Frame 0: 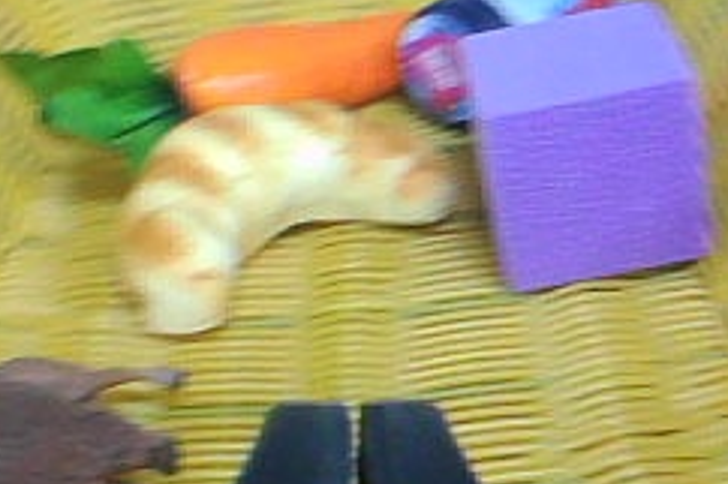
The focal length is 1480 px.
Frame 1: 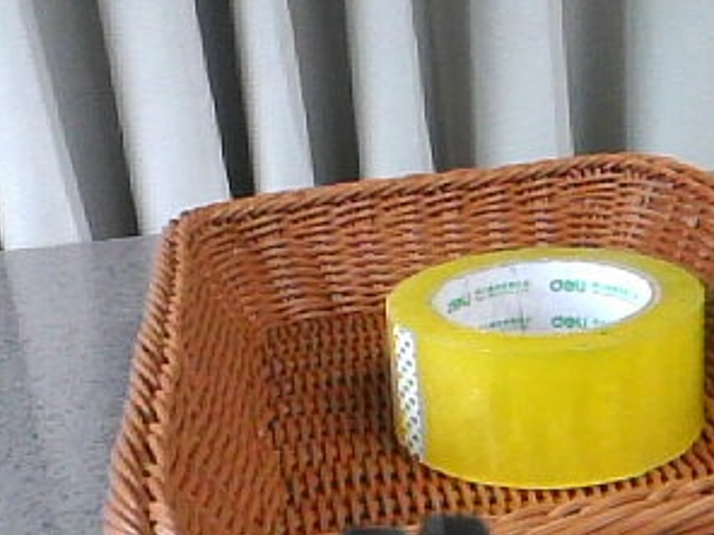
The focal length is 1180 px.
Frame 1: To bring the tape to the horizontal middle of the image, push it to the left.
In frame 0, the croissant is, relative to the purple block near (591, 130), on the left.
